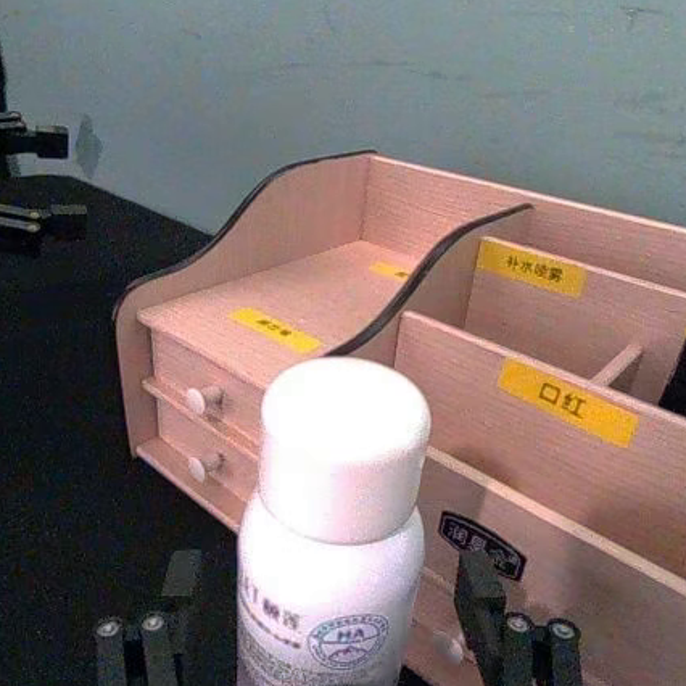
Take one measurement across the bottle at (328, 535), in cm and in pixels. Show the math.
Physical size: about 4.1 cm
Edges: (241, 531), (422, 540)
Size in the image = sqrt((422 - 241)^2 + (540 - 531)^2) = 181 px
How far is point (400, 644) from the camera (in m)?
0.152
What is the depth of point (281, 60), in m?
0.522
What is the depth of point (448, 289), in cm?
28.9
